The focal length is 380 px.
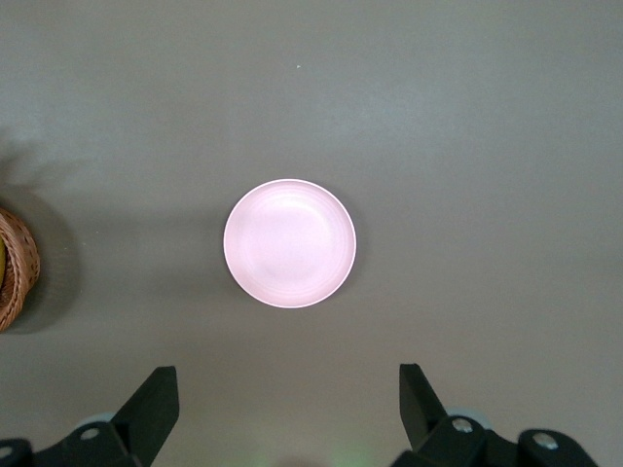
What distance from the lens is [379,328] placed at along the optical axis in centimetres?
60.9

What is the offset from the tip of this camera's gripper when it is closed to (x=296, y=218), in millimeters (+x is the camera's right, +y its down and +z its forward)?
(-16, -85, 403)

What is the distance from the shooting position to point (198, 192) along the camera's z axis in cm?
56.9

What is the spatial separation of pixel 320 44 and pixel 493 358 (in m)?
0.560

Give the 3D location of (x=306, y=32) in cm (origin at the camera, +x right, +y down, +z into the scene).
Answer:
(-1.1, -28.4, 52.5)

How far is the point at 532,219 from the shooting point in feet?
1.878

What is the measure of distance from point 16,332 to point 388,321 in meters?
0.614

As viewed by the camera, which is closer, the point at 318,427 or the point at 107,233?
the point at 107,233

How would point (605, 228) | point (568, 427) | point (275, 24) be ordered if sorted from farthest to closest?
point (568, 427) → point (605, 228) → point (275, 24)

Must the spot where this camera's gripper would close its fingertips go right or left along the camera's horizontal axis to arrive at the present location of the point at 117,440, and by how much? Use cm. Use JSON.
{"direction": "left", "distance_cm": 4.3}

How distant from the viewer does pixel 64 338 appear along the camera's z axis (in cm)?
61.8

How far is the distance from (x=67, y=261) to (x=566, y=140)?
78.4 cm

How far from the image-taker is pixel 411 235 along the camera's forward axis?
0.579 metres

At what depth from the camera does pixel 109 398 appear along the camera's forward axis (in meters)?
0.639

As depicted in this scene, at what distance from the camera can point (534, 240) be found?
0.579 m

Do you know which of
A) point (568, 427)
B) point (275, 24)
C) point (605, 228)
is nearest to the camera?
point (275, 24)

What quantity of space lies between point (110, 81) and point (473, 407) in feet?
2.530

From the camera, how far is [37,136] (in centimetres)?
55.6

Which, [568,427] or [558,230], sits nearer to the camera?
[558,230]

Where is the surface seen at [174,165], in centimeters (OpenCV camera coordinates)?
(-20.8, -10.4, 56.2)

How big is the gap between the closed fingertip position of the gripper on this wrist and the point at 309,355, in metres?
0.477

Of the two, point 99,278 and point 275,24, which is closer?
point 275,24

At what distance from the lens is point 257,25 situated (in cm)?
52.4

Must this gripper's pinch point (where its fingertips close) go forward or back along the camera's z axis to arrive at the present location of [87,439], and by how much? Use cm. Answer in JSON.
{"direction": "back", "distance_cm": 6.3}

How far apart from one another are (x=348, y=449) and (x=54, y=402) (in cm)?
51.4

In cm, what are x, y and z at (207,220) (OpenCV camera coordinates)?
(-16.3, -2.3, 57.8)

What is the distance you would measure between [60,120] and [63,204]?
12.6cm
